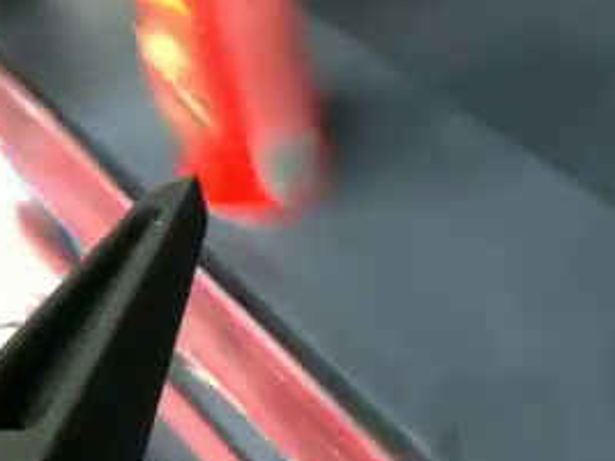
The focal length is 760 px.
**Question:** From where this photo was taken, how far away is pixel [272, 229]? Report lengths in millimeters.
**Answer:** Approx. 359 millimeters

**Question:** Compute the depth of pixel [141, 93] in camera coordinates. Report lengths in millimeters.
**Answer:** Approx. 425 millimeters

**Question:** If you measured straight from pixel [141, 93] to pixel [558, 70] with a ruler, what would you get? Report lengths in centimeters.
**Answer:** Approx. 23.2 centimeters

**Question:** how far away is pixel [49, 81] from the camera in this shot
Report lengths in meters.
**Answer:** Approx. 0.439 meters

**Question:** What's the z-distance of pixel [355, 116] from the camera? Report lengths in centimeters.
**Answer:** Approx. 40.1 centimeters

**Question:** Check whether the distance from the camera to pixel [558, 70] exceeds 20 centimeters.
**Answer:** Yes

